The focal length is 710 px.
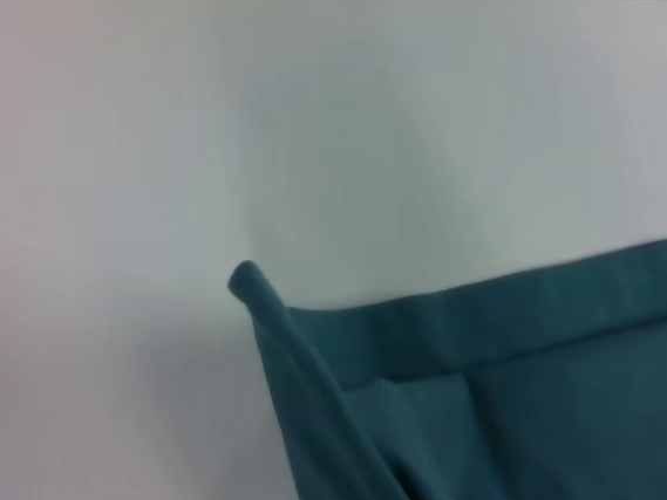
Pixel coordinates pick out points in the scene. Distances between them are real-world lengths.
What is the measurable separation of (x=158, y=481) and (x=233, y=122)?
17.7 cm

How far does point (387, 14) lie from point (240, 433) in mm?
274

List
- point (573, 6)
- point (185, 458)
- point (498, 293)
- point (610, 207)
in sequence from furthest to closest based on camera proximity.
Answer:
point (573, 6) > point (610, 207) > point (498, 293) > point (185, 458)

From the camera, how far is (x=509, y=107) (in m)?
0.438

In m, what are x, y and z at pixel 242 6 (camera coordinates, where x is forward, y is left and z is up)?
(0.397, 0.051, 0.136)

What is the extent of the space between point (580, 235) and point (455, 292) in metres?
0.098

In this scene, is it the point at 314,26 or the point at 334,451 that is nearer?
the point at 334,451

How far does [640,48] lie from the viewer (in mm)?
518

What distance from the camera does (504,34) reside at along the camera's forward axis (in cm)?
47.0

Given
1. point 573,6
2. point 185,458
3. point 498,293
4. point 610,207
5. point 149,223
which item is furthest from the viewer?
point 573,6

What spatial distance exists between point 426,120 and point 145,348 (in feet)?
0.686

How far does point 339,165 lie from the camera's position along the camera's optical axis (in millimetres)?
370

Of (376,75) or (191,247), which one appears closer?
(191,247)

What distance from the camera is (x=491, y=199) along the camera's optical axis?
15.66 inches

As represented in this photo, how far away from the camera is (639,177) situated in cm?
45.1

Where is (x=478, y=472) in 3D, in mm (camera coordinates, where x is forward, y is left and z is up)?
(312, -62, -96)

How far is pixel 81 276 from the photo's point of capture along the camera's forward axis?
0.293 metres

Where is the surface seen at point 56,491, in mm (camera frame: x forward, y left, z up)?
(255, 99, -86)

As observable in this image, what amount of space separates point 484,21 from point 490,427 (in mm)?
273

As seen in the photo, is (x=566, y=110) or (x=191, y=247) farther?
(x=566, y=110)

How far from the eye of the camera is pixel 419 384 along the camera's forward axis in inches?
12.65

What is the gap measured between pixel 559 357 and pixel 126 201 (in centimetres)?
21.8

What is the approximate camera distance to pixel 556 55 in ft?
1.571
